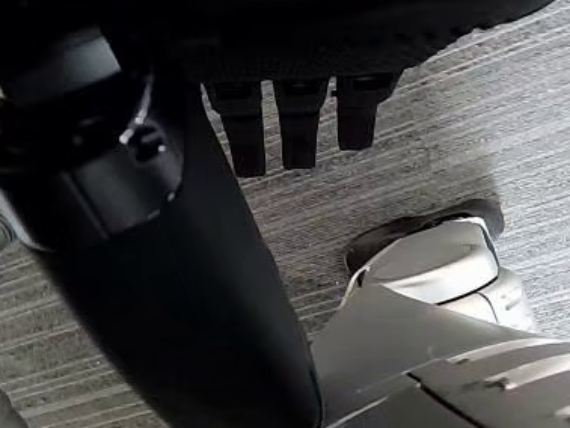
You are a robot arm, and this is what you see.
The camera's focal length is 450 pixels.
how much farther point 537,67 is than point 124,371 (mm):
457
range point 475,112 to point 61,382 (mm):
710
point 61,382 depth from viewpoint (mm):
699
